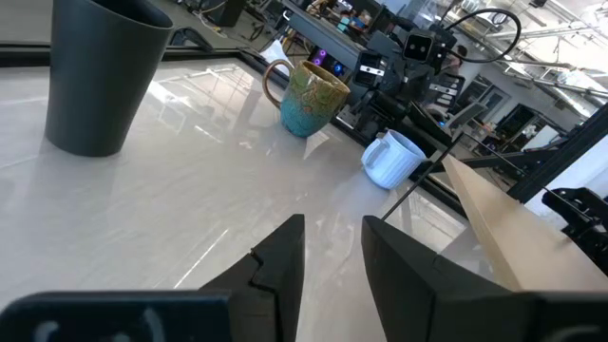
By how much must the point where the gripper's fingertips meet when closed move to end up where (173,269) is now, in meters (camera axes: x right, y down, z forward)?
(-0.115, 0.056, 0.132)

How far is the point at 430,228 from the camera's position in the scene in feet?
1.85

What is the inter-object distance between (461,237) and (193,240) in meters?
0.54

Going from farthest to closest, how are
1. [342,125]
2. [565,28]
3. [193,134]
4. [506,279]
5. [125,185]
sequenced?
[565,28]
[342,125]
[193,134]
[125,185]
[506,279]

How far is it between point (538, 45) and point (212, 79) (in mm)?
5236

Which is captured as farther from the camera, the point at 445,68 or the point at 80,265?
the point at 445,68

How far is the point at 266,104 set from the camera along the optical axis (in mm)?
609

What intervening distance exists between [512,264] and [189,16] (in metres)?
4.02

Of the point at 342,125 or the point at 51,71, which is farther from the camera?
the point at 342,125

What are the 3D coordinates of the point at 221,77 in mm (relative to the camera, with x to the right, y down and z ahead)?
(-163, -186, 591)

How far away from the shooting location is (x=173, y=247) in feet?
0.84

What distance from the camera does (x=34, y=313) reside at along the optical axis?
1.38 inches

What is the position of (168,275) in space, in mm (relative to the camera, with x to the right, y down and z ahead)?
(-107, 78, 236)

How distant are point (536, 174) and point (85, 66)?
0.77 metres

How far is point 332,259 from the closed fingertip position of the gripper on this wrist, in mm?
255

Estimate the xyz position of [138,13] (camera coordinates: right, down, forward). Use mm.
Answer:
(-145, -138, 262)

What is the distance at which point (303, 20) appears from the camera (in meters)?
1.07

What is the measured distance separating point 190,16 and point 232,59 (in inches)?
131.82

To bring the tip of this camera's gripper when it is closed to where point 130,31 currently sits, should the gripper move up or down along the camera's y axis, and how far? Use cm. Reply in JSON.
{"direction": "up", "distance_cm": 12.0}

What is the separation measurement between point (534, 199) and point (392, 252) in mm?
728

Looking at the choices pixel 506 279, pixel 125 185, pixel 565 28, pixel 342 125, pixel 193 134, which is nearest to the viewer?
pixel 506 279

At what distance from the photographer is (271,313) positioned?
53 mm

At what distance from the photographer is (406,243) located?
0.08 metres

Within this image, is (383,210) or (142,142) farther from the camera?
(383,210)

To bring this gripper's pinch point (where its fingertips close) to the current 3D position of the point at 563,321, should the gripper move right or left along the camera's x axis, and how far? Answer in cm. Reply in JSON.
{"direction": "right", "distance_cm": 2.0}

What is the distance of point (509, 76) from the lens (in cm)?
420.9

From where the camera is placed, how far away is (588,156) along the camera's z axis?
58.7cm
